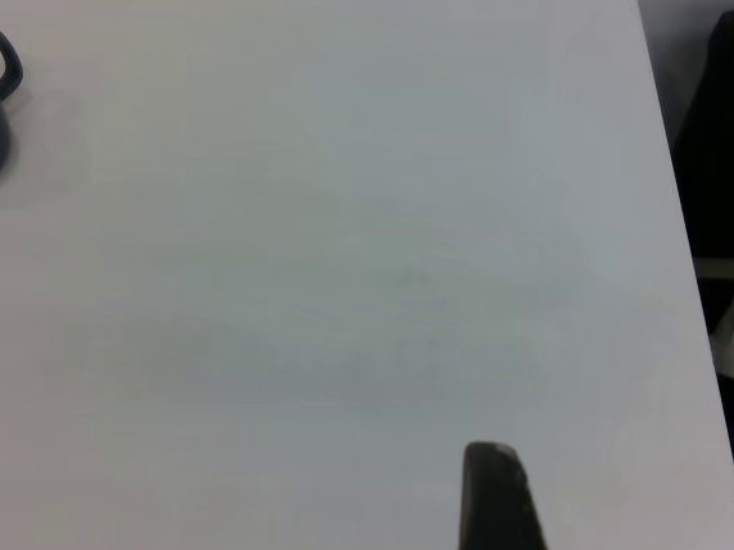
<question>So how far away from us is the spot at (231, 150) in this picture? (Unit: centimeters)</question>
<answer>About 58.3 centimeters</answer>
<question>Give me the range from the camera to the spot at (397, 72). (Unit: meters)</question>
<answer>About 0.640 meters</answer>
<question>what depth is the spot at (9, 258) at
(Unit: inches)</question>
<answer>About 20.4 inches</answer>
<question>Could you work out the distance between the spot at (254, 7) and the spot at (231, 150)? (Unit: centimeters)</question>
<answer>About 15.6 centimeters</answer>
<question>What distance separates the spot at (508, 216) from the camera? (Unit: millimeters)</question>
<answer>About 576 millimeters</answer>
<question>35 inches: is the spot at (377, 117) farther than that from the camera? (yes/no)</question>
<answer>No</answer>
